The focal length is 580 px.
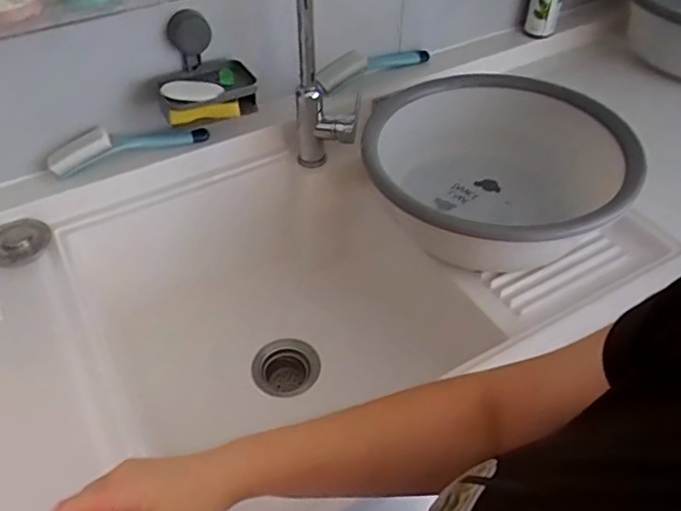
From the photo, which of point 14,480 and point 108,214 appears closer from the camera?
point 14,480

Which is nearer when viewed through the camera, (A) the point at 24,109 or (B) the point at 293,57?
(A) the point at 24,109

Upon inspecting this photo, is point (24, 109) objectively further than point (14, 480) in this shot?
Yes

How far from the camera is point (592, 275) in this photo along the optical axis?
78.0 centimetres

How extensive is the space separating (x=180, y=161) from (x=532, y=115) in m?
0.536

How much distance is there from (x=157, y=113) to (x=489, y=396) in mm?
664

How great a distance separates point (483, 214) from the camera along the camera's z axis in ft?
2.934

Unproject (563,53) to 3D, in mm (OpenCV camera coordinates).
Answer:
(414, -375, 1075)

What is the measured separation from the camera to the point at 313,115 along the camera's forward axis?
0.872 m

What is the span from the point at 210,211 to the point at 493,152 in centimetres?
45.4

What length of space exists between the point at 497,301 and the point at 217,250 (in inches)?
17.89

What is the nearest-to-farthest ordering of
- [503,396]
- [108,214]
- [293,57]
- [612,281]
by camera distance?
[503,396] → [612,281] → [108,214] → [293,57]

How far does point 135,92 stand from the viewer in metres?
0.838

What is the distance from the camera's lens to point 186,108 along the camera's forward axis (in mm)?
808

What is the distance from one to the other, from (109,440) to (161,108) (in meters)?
0.482

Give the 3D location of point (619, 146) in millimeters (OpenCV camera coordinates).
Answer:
(404, -158, 838)

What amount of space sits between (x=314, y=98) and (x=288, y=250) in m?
0.263

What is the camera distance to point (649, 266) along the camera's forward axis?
0.772 m

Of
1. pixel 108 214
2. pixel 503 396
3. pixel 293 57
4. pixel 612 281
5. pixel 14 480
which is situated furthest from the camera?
pixel 293 57

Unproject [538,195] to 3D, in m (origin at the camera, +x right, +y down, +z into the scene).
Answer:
(0.304, -0.091, 0.887)

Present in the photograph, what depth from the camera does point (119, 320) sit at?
88.5 centimetres

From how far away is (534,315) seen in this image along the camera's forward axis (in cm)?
73.3

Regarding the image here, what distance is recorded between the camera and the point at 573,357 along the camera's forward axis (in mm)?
385
